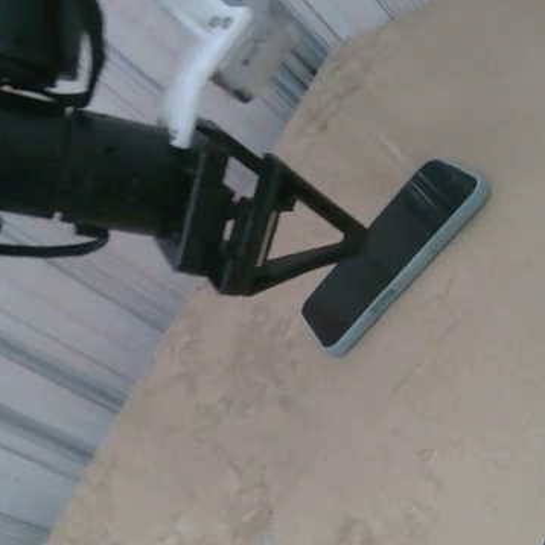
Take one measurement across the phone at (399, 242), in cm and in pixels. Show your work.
Real span ≈ 14.8 cm
Edge pixels: (315, 334), (466, 171)
Apparent span = √((466 − 315)² + (334 − 171)²) = 222 px
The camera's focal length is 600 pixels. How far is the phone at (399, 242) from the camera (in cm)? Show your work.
Distance from the camera = focal length × real span ÷ apparent span = 600 × 14.8 ÷ 222 = 40.0 cm
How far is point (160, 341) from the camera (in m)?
0.678
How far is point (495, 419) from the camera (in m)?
0.298
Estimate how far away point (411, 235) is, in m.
0.403
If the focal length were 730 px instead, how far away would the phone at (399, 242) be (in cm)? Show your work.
Distance from the camera = focal length × real span ÷ apparent span = 730 × 14.8 ÷ 222 = 48.7 cm
